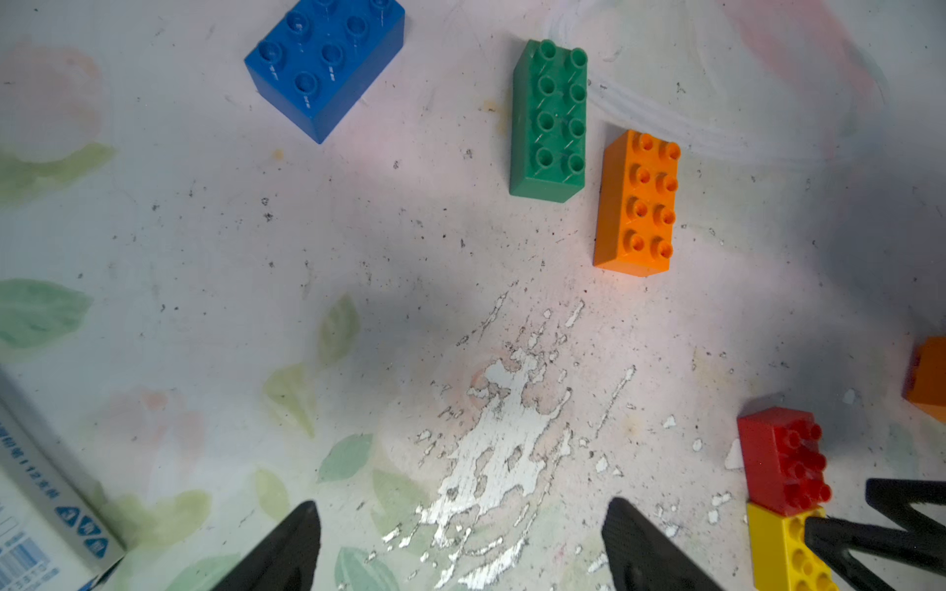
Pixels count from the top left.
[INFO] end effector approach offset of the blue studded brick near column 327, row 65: 10 cm
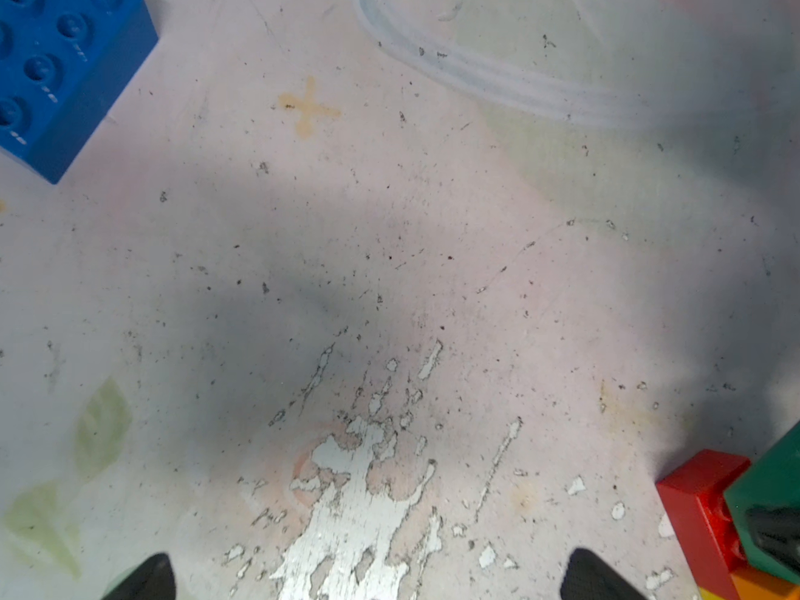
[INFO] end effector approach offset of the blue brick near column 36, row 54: 8 cm
